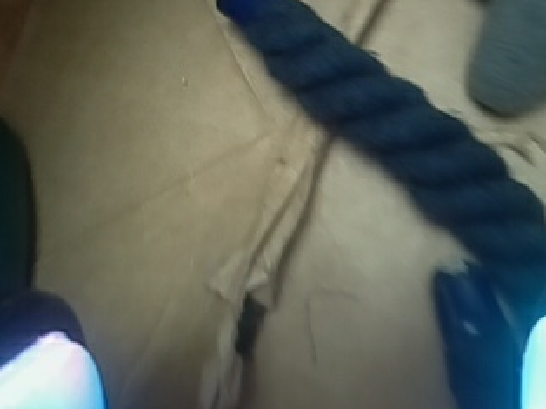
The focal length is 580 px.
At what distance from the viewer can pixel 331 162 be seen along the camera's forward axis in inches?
5.19

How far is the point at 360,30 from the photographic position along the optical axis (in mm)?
130

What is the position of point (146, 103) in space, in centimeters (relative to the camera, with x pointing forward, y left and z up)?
(14.3, 3.2, 2.5)

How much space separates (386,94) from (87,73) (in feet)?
0.260

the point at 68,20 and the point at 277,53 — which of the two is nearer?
the point at 277,53

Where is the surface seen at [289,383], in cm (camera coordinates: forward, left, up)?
(13.1, -0.4, -3.9)

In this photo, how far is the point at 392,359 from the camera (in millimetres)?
126

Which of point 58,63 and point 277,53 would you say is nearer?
point 277,53

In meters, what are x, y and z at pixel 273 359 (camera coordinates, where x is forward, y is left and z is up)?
(0.132, 0.000, -0.034)

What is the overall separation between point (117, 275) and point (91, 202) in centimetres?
2.0

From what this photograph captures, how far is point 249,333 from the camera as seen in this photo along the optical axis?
0.133 metres

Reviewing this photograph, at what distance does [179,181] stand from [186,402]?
0.164 ft

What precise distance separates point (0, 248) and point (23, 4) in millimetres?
68

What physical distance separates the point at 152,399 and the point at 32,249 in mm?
48

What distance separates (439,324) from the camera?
0.402 ft

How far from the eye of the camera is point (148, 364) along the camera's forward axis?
0.449ft

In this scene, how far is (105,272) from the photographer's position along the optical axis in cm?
14.2

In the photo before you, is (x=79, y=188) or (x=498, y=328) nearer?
(x=498, y=328)

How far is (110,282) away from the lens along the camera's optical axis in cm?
14.2

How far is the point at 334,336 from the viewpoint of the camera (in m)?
0.129
